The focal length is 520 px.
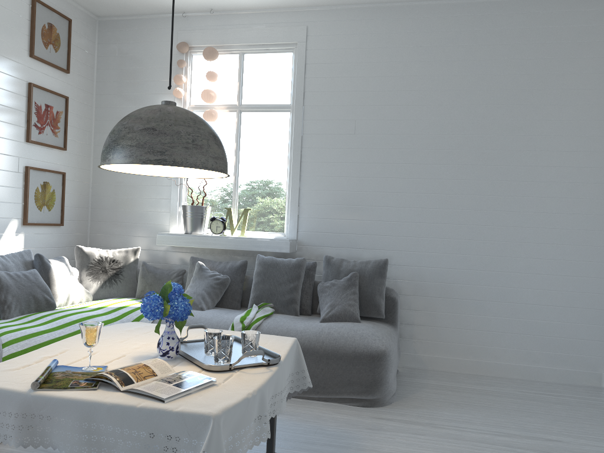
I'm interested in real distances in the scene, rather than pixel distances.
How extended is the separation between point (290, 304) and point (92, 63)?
3.70 m

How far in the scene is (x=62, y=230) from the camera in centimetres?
570

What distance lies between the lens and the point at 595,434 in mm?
3680

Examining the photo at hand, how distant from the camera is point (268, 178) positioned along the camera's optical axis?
5.72 m

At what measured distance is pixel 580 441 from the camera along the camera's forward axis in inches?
139

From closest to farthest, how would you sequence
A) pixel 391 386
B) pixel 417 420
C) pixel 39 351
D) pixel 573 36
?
pixel 39 351
pixel 417 420
pixel 391 386
pixel 573 36

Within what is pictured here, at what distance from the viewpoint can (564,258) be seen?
4.99 metres

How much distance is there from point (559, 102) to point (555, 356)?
242 cm

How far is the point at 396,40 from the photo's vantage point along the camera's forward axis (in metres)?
5.33

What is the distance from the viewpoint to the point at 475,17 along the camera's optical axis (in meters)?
5.15

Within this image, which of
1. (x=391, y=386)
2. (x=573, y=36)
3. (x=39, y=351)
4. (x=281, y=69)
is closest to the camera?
(x=39, y=351)

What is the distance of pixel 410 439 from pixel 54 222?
4.21 meters

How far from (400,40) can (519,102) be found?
4.34ft

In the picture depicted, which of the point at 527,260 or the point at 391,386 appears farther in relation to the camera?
the point at 527,260

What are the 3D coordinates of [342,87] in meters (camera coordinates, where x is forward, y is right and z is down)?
(5.46, 0.42, -1.55)

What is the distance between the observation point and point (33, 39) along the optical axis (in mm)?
5096

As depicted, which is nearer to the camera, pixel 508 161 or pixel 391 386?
pixel 391 386

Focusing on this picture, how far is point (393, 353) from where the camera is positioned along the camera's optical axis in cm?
425

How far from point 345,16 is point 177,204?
2.70 metres

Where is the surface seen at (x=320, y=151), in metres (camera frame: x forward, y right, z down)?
(5.51, 0.20, -0.89)

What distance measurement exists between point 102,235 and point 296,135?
256cm

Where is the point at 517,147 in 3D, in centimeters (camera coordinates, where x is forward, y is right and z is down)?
(507, 209, -86)

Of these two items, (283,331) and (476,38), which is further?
(476,38)
